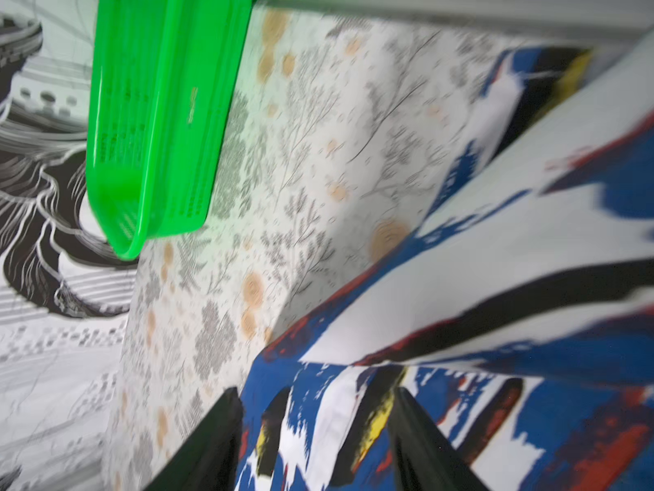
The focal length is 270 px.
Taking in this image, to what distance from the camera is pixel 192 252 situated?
41.8cm

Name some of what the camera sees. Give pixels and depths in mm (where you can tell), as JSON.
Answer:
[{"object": "green plastic basket", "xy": [155, 127], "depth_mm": 265}, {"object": "pants", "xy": [520, 254]}]

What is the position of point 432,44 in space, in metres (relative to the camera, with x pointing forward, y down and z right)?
(0.198, -0.133, 0.074)

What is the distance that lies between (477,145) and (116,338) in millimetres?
826

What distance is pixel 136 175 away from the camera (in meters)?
0.468

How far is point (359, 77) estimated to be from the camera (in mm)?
234

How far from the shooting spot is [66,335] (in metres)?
0.573

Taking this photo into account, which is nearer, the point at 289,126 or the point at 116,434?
the point at 289,126

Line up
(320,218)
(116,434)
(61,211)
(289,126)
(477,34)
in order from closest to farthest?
(477,34) → (320,218) → (289,126) → (61,211) → (116,434)

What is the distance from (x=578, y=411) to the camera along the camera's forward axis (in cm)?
15.4

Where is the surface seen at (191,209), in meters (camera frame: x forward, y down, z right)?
(0.356, -0.045, -0.181)

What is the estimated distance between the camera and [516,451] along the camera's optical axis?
17.2 centimetres

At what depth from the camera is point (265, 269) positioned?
1.021 feet

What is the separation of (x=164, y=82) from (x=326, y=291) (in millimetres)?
243

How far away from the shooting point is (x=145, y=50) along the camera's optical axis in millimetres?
415

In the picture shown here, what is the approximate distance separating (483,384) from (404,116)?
181mm

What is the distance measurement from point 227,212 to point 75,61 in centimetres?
32.6

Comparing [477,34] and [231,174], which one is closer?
[477,34]
